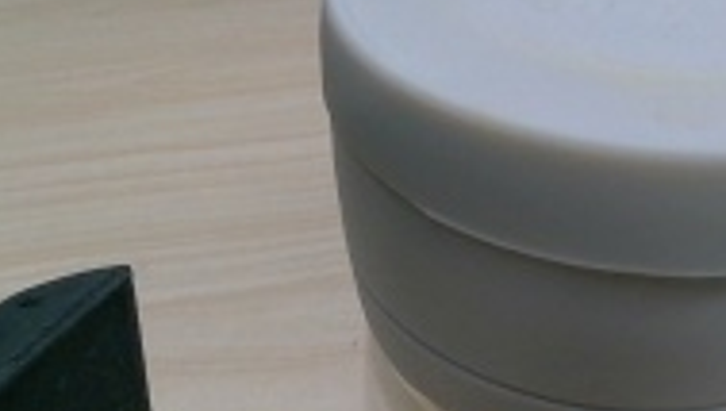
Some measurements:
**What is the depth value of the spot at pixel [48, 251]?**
Around 28.8 centimetres.

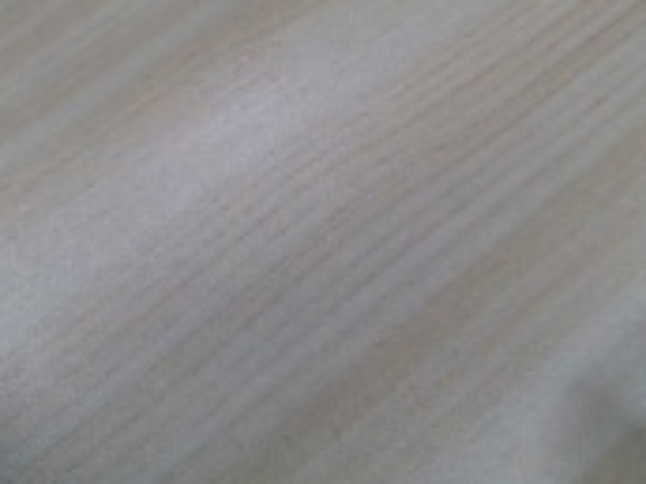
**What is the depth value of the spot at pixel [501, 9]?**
Around 18.7 centimetres.

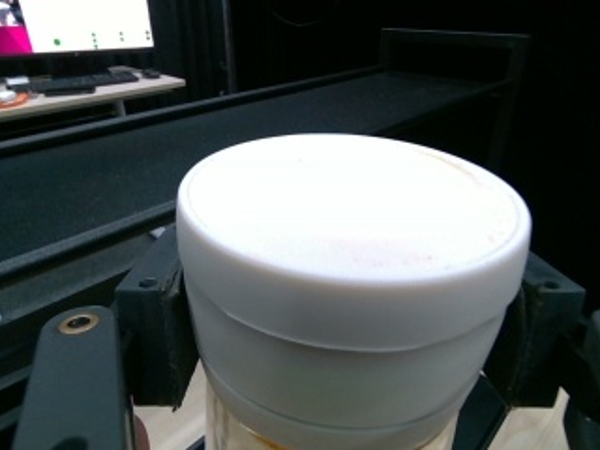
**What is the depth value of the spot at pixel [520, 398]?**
Around 7.7 centimetres.

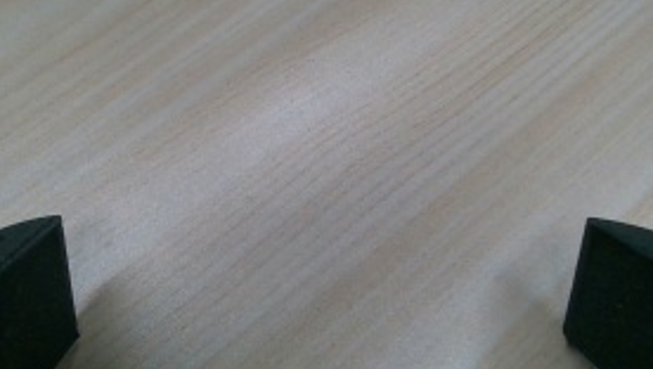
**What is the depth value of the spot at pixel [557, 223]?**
Around 15.3 centimetres.

